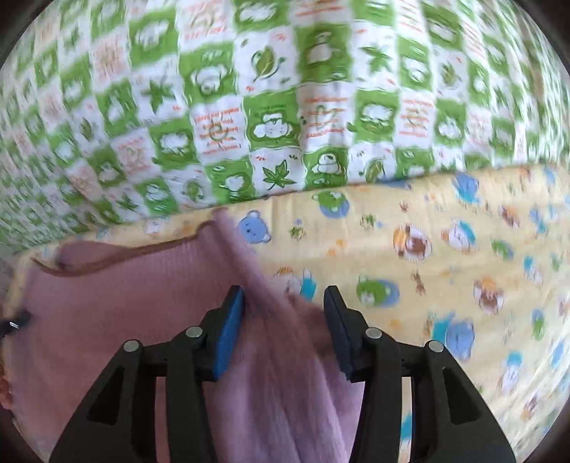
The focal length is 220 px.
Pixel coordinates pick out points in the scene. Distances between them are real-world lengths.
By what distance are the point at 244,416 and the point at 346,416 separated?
0.174ft

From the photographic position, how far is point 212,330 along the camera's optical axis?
81 mm

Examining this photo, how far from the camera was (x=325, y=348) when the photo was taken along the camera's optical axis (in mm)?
108

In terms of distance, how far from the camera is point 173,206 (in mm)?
193

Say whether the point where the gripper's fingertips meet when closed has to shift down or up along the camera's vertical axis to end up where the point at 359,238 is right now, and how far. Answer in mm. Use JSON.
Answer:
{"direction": "up", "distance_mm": 35}

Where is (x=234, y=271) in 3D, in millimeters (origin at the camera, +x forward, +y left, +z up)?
(142, 32, -23)

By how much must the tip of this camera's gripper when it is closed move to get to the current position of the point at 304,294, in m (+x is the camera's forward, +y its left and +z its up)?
(0.006, -0.013, 0.000)

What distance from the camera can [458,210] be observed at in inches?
5.49

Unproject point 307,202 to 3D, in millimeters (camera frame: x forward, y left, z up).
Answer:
(170, -20, 26)

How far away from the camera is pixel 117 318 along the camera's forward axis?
125 millimetres

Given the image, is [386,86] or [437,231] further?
[437,231]

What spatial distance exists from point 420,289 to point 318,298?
6.8cm

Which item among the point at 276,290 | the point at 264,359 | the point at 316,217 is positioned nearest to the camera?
the point at 264,359

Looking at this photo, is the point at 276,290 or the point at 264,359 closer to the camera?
the point at 264,359

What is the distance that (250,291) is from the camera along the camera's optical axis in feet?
0.43

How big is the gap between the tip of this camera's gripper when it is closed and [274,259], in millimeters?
32

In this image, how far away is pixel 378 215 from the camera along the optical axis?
0.499 feet

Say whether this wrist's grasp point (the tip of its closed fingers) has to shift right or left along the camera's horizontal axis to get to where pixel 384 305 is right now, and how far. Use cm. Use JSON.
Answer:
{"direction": "right", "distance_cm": 6.1}

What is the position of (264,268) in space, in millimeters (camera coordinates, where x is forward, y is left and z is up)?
(151, 12, -22)

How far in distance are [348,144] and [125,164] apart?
0.620 feet

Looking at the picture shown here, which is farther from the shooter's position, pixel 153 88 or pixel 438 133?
pixel 438 133

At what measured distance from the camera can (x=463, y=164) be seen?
0.481ft

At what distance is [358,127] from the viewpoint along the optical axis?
0.14 m

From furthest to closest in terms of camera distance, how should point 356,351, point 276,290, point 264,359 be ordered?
point 276,290, point 264,359, point 356,351

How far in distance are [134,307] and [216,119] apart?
152mm

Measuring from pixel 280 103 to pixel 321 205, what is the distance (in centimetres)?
8.2
